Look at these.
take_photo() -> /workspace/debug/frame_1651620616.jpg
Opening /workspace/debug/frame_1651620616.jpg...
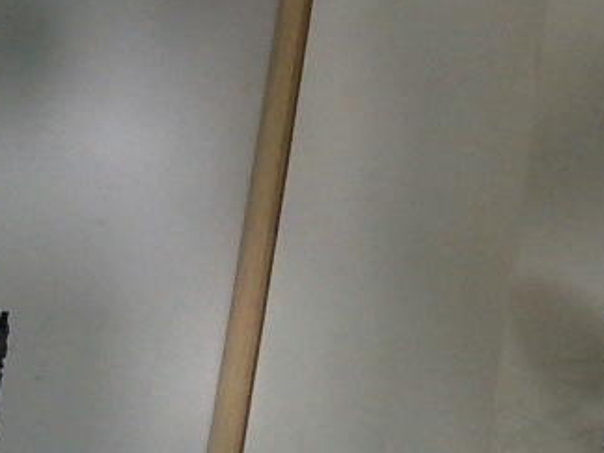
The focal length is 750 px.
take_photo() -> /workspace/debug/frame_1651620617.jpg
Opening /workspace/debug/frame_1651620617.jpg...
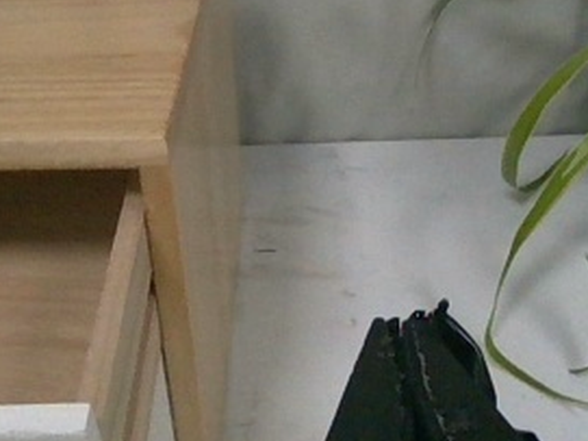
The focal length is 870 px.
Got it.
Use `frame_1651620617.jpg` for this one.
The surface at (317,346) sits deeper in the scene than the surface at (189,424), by 14.4 cm.
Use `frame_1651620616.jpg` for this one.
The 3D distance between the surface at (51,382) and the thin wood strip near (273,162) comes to 10.3 cm.
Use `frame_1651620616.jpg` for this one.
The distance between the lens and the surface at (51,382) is 21.4 cm.
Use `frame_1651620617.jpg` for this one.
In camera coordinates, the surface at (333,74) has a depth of 64.5 cm.
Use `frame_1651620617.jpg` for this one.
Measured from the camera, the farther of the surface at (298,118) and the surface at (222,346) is the surface at (298,118).
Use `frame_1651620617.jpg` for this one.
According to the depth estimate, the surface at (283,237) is 60.0 cm from the camera.
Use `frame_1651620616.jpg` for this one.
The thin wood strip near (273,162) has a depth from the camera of 26.0 cm.
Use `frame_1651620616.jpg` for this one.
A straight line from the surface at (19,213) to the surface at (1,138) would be 2.2 cm long.
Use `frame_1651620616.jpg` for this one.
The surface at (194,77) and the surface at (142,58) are 2.0 cm apart.
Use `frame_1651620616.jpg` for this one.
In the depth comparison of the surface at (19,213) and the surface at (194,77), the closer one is the surface at (19,213).
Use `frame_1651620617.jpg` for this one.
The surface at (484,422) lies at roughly 8.1 cm from the camera.
